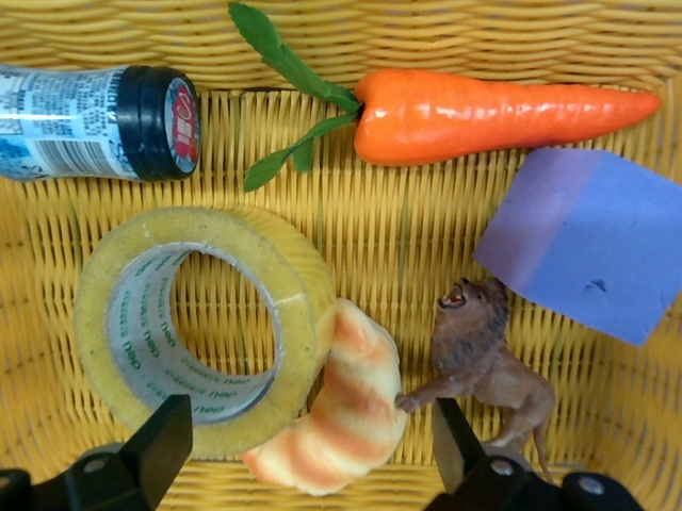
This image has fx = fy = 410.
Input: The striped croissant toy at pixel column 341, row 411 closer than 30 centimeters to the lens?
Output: Yes
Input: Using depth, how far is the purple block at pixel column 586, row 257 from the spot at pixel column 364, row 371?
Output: 11 centimeters
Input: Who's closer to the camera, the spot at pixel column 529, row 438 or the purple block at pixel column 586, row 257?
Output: The purple block at pixel column 586, row 257
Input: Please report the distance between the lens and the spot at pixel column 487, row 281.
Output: 20 centimeters
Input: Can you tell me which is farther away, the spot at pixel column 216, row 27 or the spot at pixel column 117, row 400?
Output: The spot at pixel column 117, row 400
